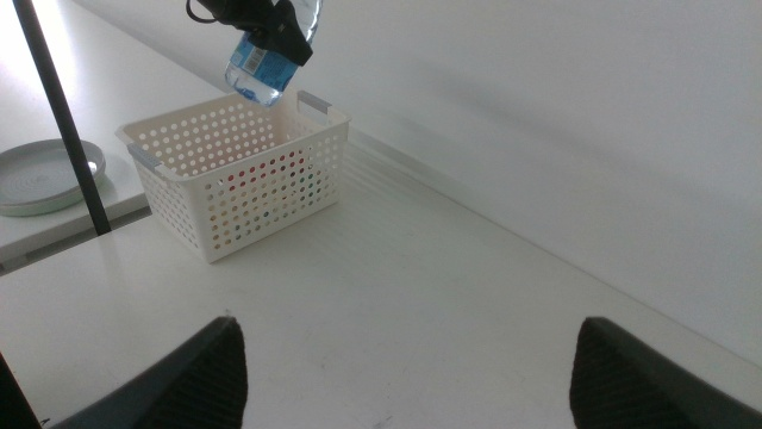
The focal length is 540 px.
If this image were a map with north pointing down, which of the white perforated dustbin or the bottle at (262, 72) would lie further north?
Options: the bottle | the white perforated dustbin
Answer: the white perforated dustbin
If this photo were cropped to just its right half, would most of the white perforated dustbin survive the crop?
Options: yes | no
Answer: no
